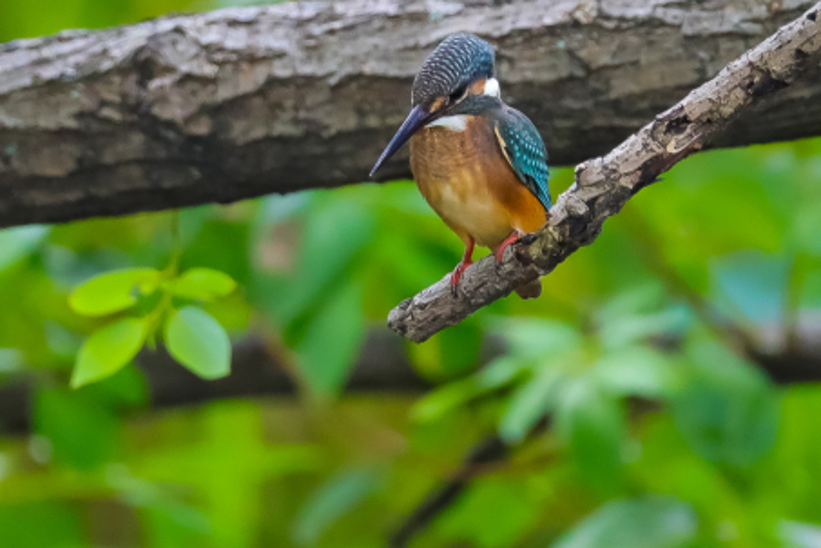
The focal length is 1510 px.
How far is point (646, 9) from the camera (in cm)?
92.5
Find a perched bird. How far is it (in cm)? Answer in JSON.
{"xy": [473, 153], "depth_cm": 67.6}
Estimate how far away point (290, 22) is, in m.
0.988
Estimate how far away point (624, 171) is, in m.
0.580
